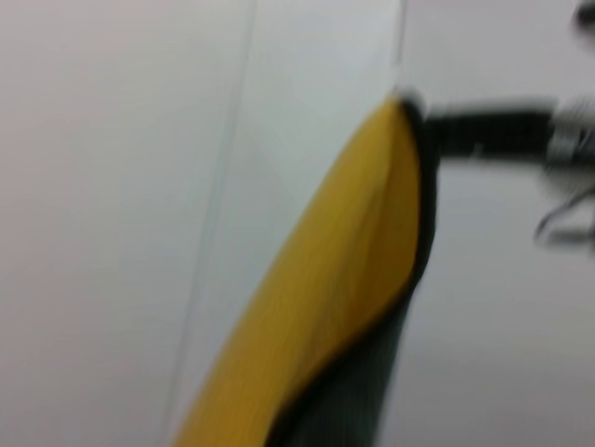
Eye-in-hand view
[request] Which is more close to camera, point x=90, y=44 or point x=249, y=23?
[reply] point x=90, y=44
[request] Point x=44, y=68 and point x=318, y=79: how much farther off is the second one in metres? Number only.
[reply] 0.354
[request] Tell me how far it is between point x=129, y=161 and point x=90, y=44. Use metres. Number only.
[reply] 0.099
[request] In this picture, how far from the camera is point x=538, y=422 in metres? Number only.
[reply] 0.729
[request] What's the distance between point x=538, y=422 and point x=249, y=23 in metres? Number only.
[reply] 0.609
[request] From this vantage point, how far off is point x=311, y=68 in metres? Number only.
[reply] 0.771
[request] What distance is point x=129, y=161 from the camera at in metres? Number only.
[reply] 0.491
